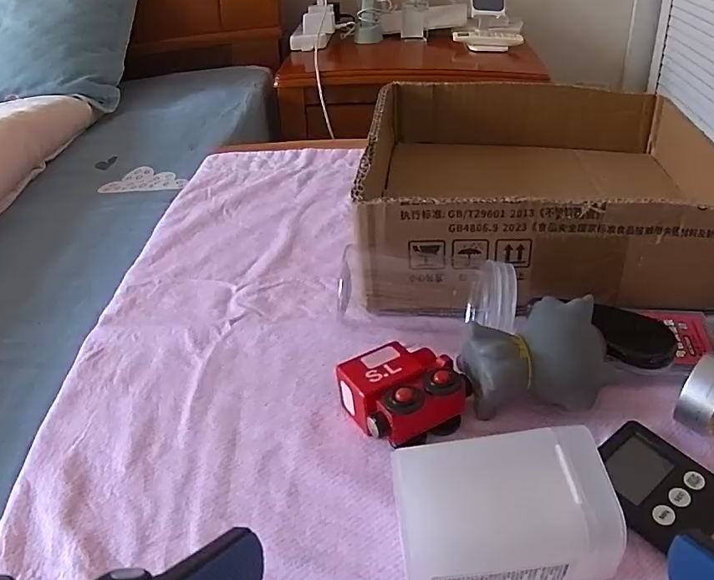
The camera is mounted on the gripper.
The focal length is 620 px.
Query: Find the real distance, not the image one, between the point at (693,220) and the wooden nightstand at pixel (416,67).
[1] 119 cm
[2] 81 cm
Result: 2
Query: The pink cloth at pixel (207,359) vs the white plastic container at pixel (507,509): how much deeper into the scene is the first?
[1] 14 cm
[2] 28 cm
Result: 1
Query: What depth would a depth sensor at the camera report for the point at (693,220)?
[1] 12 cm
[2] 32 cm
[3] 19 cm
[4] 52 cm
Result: 2
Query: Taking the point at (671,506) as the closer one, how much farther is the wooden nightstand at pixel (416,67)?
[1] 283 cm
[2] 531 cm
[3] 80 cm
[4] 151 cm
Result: 3
